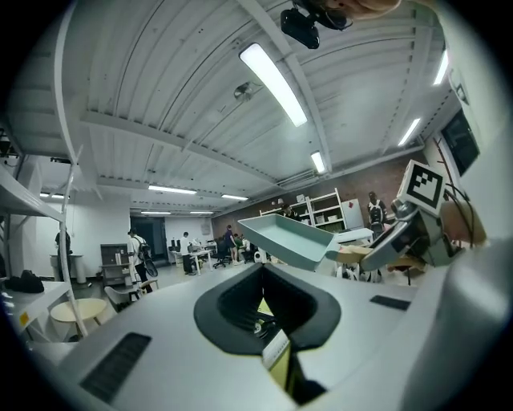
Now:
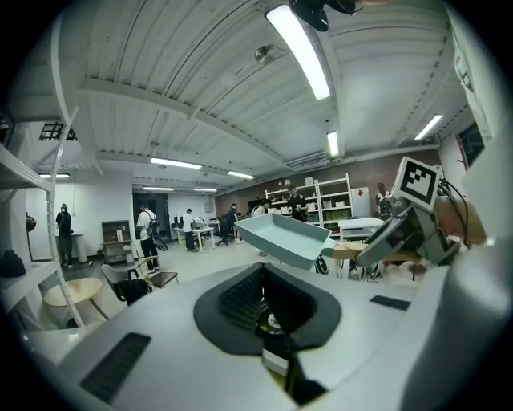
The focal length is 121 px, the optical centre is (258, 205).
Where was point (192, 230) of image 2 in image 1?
[190, 253]
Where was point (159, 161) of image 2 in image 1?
[156, 188]
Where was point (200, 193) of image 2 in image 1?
[197, 216]
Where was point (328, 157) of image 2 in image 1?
[316, 174]
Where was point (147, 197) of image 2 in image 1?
[144, 220]
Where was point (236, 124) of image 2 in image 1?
[226, 152]
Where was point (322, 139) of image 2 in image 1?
[308, 159]
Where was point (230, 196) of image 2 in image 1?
[226, 217]
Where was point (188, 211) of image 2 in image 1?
[185, 234]
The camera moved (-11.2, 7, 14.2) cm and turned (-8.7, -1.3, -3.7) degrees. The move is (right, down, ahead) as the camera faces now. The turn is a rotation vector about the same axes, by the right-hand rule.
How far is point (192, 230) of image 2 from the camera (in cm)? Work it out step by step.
In image 1: (190, 253)
Lens distortion: too large to triangulate
Estimated depth: about 380.0 cm
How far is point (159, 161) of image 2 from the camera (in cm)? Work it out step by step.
In image 1: (156, 188)
Lens distortion: too large to triangulate
Estimated depth: about 209.6 cm
